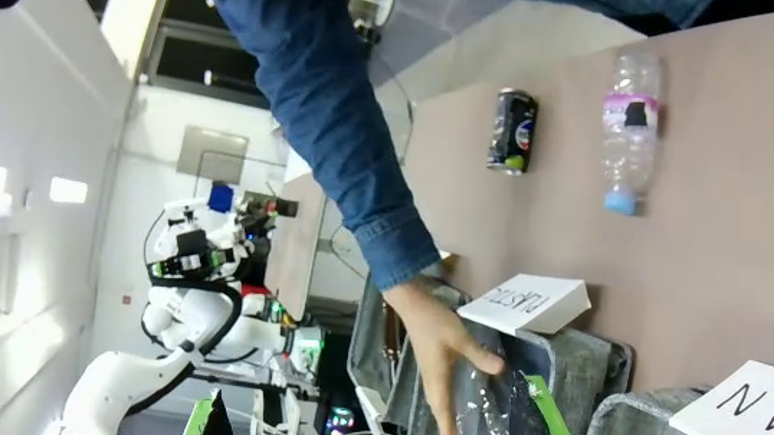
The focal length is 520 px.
The silver can is roughly 5.3 cm across.
The distance between the lens and the silver can is 65.1 cm.
